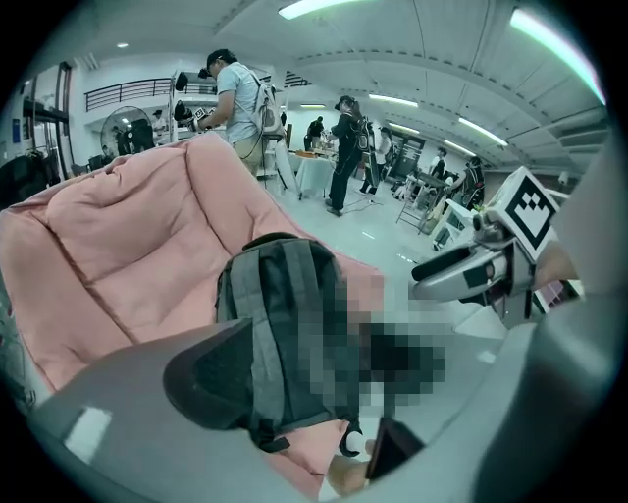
Estimate depth: the surface at (200, 242). No need to be exact. Spell it out. -> Thirty-four centimetres.
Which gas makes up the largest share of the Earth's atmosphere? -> Nitrogen makes up the largest share of the Earth's atmosphere.
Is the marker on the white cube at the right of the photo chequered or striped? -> Chequered
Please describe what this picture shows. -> A wide-angle view of a bright indoor hall shows a dark backpack on a pink padded chair in the foreground, with several people standing and working in the background.
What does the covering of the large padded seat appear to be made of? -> Soft fabric
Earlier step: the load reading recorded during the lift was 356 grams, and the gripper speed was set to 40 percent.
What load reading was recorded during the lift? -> The load reading recorded during the lift was 356 grams.
